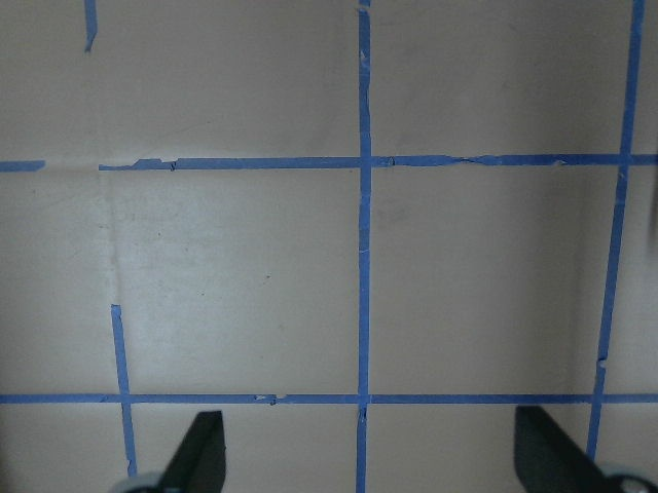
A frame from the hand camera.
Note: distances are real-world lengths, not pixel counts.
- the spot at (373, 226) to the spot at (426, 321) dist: 109 mm
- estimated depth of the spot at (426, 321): 472 mm
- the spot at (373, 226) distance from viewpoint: 455 mm
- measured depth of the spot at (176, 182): 450 mm
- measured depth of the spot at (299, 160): 444 mm
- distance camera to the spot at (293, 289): 468 mm
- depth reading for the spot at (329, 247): 459 mm
